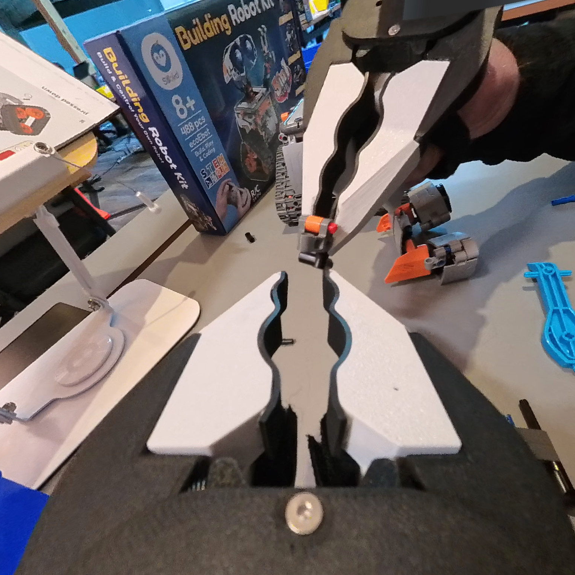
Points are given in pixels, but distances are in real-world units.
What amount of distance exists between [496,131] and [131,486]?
0.899 ft

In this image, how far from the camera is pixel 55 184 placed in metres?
0.289

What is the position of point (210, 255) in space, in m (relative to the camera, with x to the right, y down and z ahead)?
(-0.102, -0.042, 0.423)

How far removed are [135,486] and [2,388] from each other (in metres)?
0.450

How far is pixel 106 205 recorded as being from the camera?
3483 mm

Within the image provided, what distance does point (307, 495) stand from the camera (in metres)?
0.049

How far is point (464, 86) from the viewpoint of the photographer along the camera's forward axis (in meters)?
0.131

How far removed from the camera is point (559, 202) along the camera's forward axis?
27.1 cm

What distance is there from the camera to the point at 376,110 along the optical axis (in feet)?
0.547

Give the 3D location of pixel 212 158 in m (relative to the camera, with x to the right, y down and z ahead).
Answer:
(-0.098, -0.172, 0.425)

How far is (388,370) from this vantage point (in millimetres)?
78

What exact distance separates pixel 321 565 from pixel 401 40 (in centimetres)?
19.9

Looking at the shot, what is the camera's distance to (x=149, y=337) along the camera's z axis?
1.124 ft

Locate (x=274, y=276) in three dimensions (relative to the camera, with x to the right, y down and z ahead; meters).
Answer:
(-0.004, -0.004, 0.125)

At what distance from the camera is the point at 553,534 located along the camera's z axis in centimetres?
4.5

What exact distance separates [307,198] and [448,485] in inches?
5.29
